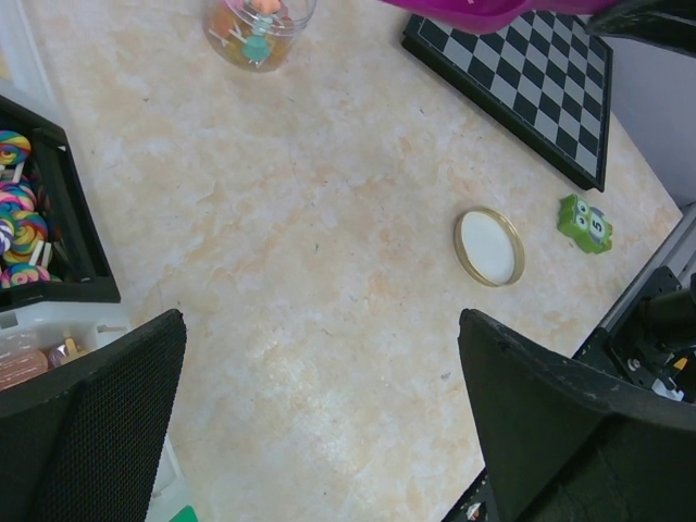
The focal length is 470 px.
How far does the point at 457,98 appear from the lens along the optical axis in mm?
553

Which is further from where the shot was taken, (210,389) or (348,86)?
(348,86)

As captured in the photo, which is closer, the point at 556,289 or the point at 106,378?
the point at 106,378

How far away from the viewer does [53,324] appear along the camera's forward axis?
0.712 feet

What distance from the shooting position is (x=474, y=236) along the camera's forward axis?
0.485m

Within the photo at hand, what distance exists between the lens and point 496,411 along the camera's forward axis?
0.119m

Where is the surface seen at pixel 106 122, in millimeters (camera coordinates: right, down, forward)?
(-179, -102, 335)

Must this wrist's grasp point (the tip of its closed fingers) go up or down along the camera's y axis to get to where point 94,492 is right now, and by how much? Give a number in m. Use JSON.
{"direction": "down", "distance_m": 0.024}

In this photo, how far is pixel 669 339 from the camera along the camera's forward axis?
546mm

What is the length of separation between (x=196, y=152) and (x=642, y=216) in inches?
23.95

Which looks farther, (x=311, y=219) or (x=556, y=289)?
(x=556, y=289)

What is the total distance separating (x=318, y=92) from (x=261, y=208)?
0.145 metres

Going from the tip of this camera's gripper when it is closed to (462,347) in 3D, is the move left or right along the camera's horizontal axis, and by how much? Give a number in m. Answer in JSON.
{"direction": "right", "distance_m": 0.043}

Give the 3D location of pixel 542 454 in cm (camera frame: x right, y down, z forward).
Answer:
(3.9, 3.8, 9.5)

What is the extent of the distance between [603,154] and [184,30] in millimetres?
532

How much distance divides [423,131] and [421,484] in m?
0.342

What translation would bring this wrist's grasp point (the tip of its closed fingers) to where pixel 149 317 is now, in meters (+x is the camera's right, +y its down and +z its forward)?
(-0.124, 0.018, 0.156)

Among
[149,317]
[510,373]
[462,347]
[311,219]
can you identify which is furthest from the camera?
[311,219]

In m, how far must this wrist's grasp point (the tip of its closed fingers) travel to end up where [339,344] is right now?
0.226

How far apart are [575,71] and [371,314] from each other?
51.4 centimetres

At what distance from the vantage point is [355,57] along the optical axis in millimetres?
492

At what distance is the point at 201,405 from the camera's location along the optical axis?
30.4 cm

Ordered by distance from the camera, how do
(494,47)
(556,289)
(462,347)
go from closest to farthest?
(462,347), (556,289), (494,47)

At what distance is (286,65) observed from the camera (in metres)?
0.441

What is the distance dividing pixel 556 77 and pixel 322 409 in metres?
0.546

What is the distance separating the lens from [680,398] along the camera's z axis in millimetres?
563

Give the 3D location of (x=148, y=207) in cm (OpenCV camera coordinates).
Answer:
(-14.4, -3.9, 33.0)
